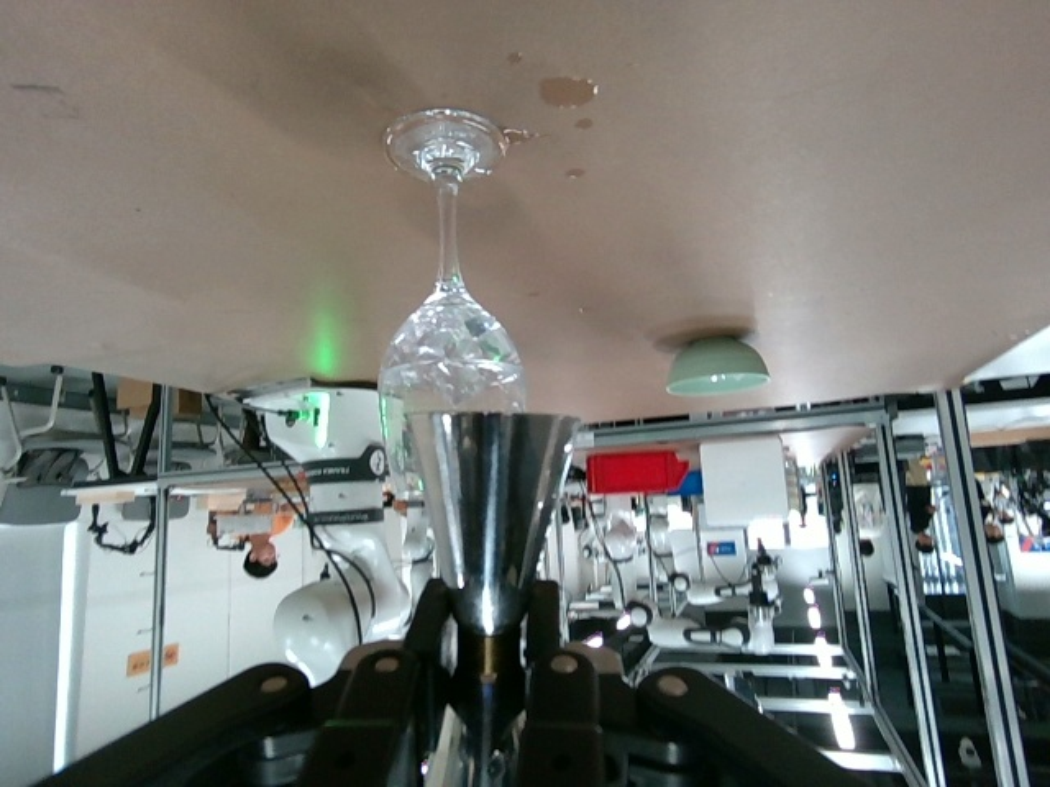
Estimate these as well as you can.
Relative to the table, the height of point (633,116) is 0 mm.
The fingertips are 238 mm off the table.
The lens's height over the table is 205 mm.
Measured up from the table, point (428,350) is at 124 mm.
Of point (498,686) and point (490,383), point (490,383) is lower.
